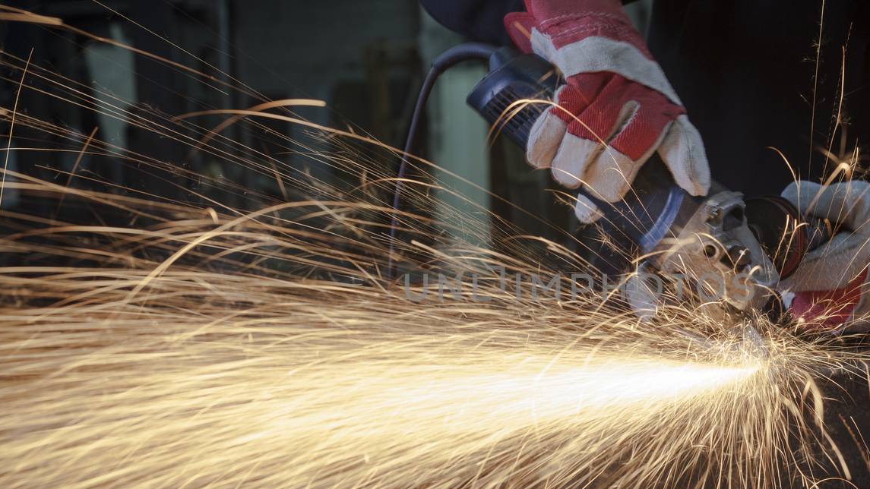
1. What's the end-to-end length of the angle grinder located at (x=665, y=212), in centimeters? Just the number.
26.6
2. what is distance of the angle grinder located at (x=665, y=212) to the camera
In centimeters, please. Just the number.
75.9
